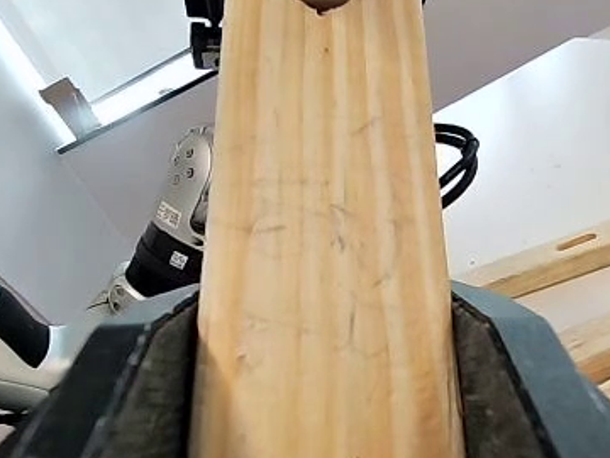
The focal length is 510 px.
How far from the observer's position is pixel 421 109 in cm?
10.4

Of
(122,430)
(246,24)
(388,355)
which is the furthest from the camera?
(246,24)

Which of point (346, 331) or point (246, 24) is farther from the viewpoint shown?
point (246, 24)

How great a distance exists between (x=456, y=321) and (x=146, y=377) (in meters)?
0.049

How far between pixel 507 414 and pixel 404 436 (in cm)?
1.7

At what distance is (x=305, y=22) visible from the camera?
11.5cm

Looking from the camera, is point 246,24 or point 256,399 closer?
point 256,399

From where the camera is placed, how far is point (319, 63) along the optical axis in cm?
10.9

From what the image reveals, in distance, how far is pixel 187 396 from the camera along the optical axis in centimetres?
8.0

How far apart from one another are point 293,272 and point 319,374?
1.8 cm

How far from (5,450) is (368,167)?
0.234ft

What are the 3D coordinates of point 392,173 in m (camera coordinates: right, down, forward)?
(0.016, -0.010, 0.096)

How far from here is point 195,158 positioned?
0.290m

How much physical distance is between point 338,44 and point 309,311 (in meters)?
0.059

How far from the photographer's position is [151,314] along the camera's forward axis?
79mm

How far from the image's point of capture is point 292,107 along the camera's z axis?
0.105m

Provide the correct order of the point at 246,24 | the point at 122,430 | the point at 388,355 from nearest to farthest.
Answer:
the point at 122,430 < the point at 388,355 < the point at 246,24

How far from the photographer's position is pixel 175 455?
7.3cm

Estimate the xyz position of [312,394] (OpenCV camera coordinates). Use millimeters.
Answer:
(1, 25, 76)

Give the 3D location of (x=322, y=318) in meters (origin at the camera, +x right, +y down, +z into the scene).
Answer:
(0.003, 0.015, 0.083)

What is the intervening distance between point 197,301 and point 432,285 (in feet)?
0.134

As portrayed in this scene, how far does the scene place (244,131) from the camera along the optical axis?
10.3 cm
